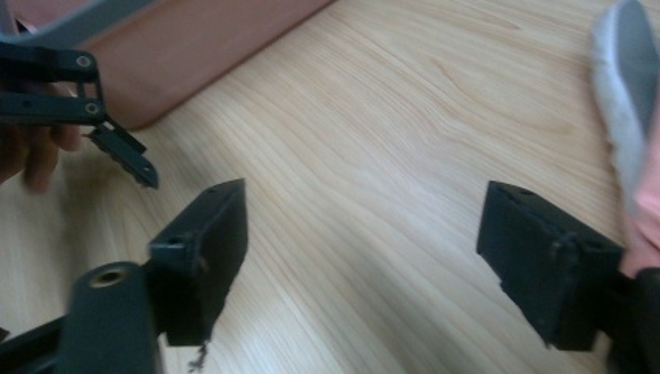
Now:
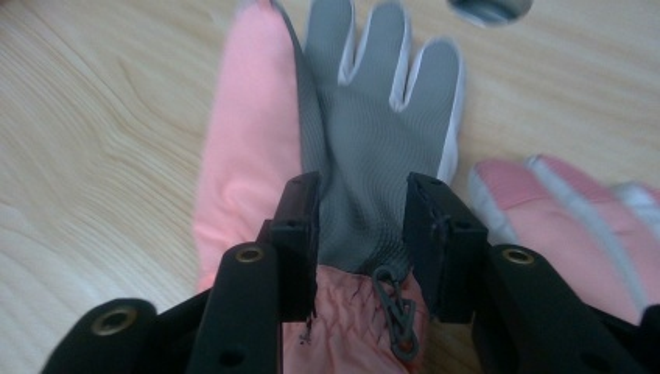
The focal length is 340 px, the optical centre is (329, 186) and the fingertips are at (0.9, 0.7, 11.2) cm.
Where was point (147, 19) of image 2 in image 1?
[450, 28]
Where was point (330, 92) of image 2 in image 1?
out of view
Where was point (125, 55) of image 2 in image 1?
[438, 56]
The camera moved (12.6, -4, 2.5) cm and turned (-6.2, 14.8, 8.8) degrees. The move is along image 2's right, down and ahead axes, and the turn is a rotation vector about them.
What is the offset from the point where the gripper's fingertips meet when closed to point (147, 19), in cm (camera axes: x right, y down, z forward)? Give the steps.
Match in image 1: (450, 28)
Lens distortion: small
Without the rotation = (450, 28) rotated by (6.2, -14.8, -8.8) degrees = (334, -21)
Parallax in x = 334 - 147 = 187 px
Pixels from centre = 334 - 329 = 5 px
Depth = (focal length * move right - pixels from centre * move ahead) / parallax = (340 * 12.6 - 5 * 2.5) / 187 = (4284 - 12.5) / 187 = 4271.5 / 187 = 22.8 cm
Right of the camera ≈ -12.4 cm
Down from the camera ≈ -11.3 cm
From the fingertips = (right, down, depth) - fingertips = (-12.4, -11.3, 22.8) - (0.9, 0.7, 11.2) = (-13.3, -12.0, 11.6) cm
Between the fingers? no
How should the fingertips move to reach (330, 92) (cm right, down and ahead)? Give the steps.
Match in image 1: out of view, so can't triangulate
Depth ≈ 14.8 cm
Right of the camera = (x - centre x) * depth / focal length = (330 - 329) * 14.8 / 340 = 0.0 cm
Down from the camera = (y - centre y) * depth / focal length = (92 - 186) * 14.8 / 340 = -4.1 cm
From the fingertips = (right, down, depth) - fingertips = (0.0, -4.1, 14.8) - (0.9, 0.7, 11.2) = (-0.9, -4.8, 3.6) cm
Between the fingers? no
